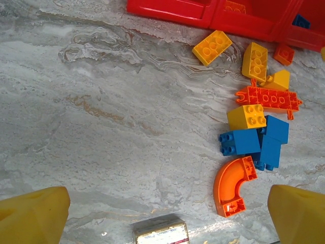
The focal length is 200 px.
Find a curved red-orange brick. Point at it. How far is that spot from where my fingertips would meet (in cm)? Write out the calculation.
Where the fingertips would meet: at (167, 197), depth ≈ 9.3 cm
Curved red-orange brick: at (231, 185), depth ≈ 26.4 cm
Forward = object depth - fingertip depth = 26.4 - 9.3 = 17.1 cm
Right of the fingertips ≈ 8.8 cm
Down from the fingertips ≈ 4.9 cm
Total distance = √(forward² + right² + down²) = √(17.1² + 8.8² + 4.9²) = 19.8 cm
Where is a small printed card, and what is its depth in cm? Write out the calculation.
Position in the image: (161, 233)
Edges: (134, 231), (187, 231)
Span in the image = 187 - 134 = 53 px
True span ≈ 6.0 cm
Distance = focal length · true span / span in the image = 200 · 6.0 / 53 = 22.6 cm
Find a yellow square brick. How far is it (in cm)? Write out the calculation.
Position in the image: (247, 117)
Edges: (245, 105), (247, 128)
Span in the image = √((247 - 245)² + (128 - 105)²) = 23 px
True span ≈ 3.2 cm
Distance = focal length · true span / span in the image = 200 · 3.2 / 23 = 27.8 cm
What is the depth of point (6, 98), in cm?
21.8
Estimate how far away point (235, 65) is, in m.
0.326
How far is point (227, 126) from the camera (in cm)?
29.5
